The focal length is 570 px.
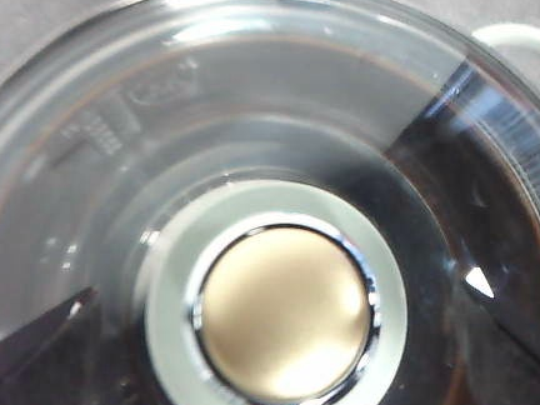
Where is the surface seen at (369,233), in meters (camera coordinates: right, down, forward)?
(0.028, 0.009, 0.160)

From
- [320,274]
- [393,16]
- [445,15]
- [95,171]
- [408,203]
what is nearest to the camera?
[320,274]

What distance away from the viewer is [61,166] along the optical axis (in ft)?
0.720

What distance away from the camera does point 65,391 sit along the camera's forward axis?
11.0 cm

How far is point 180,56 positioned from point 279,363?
12.6 cm

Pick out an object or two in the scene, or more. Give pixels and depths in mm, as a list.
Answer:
- knob (286,318): 131 mm

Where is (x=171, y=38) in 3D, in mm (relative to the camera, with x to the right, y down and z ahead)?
(-36, -60, 204)

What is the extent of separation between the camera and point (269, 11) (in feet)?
0.676

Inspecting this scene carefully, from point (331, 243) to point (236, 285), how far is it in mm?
24

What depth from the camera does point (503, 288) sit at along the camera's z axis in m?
0.244

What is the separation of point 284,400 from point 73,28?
143mm

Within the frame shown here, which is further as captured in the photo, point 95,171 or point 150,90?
point 95,171

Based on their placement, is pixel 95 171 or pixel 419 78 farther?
pixel 95 171

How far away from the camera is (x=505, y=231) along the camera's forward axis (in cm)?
23.2

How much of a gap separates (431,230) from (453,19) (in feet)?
0.512

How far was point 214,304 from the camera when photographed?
13.2 centimetres

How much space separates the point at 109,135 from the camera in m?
0.228

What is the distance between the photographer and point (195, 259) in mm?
139
